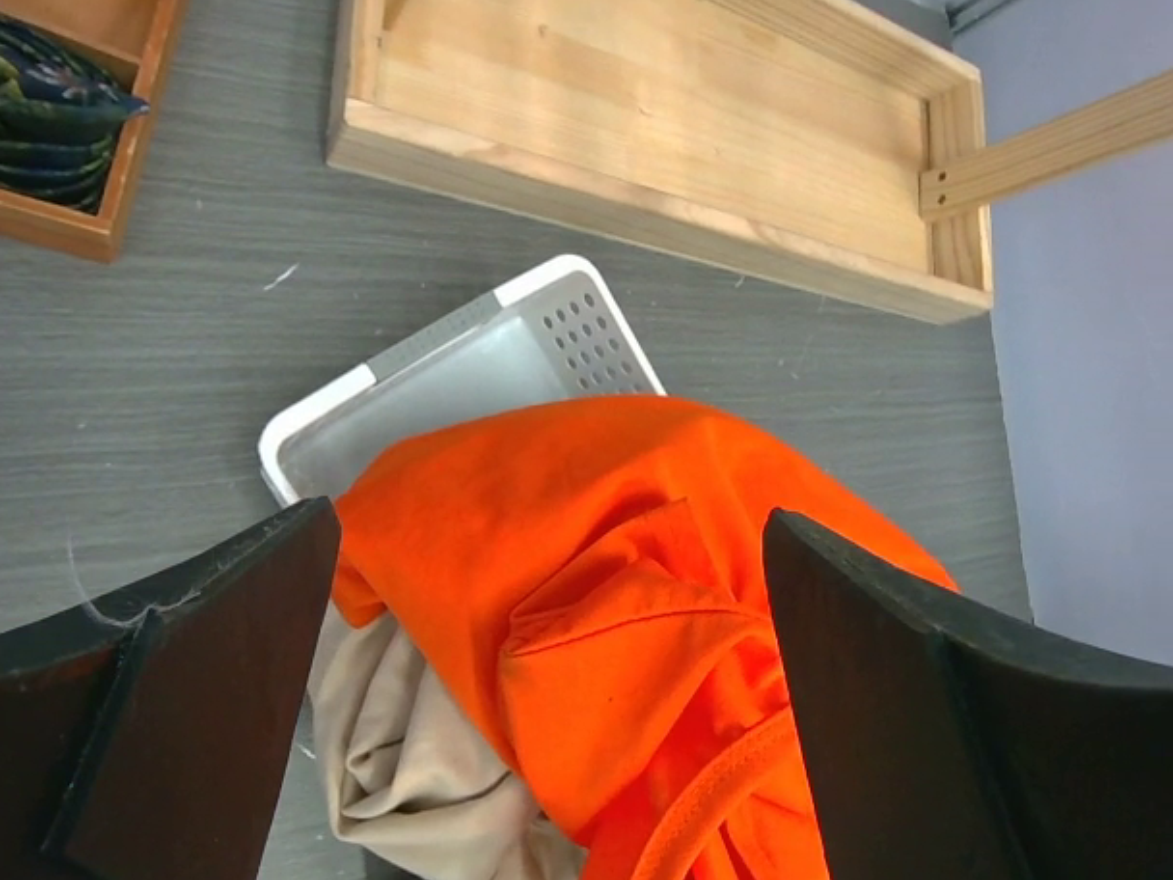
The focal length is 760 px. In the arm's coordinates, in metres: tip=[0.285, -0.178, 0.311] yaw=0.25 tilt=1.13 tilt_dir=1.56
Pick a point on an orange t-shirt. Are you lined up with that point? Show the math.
Orange t-shirt: at (616, 605)
Going straight down, the gripper lands at: (363, 545)
Gap right in the picture ≈ 0.066 m
Gap up in the picture ≈ -0.020 m
Picture right, in the arm's axes = (cos(yaw), sin(yaw)) = (cos(0.25), sin(0.25)) = (0.969, 0.247)
Picture up, in the arm's axes = (-sin(yaw), cos(yaw)) = (-0.247, 0.969)
Move = gap right × picture right + gap up × picture up = 0.066 × (0.969, 0.247) + (-0.020) × (-0.247, 0.969) = (0.069, -0.003) m
New position = tip + move = (0.285, -0.178) + (0.069, -0.003) = (0.354, -0.181) m
Distance to move = √(0.069² + (-0.003)²) = 0.069 m
Lined up (within 0.02 m)? 0.069 ≥ 0.02, so no
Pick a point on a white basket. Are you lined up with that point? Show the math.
White basket: at (523, 336)
Going straight down, the gripper lands at: (363, 545)
Gap right in the picture ≈ 0.133 m
Gap up in the picture ≈ 0.141 m
Picture right, in the arm's axes = (cos(yaw), sin(yaw)) = (cos(0.25), sin(0.25)) = (0.969, 0.247)
Picture up, in the arm's axes = (-sin(yaw), cos(yaw)) = (-0.247, 0.969)
Move = gap right × picture right + gap up × picture up = 0.133 × (0.969, 0.247) + 0.141 × (-0.247, 0.969) = (0.094, 0.169) m
New position = tip + move = (0.285, -0.178) + (0.094, 0.169) = (0.379, -0.009) m
Distance to move = √(0.094² + 0.169²) = 0.193 m
Lined up (within 0.02 m)? 0.193 ≥ 0.02, so no
